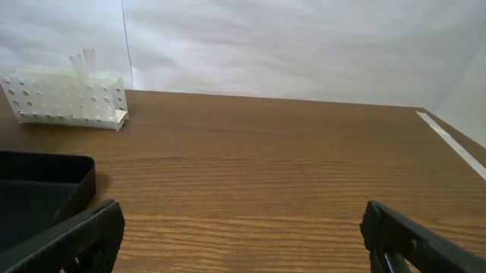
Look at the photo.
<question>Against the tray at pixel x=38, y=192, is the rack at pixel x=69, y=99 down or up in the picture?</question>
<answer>Up.</answer>
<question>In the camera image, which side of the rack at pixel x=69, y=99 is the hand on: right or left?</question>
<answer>Right.</answer>
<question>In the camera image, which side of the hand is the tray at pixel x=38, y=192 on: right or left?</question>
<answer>Left.</answer>
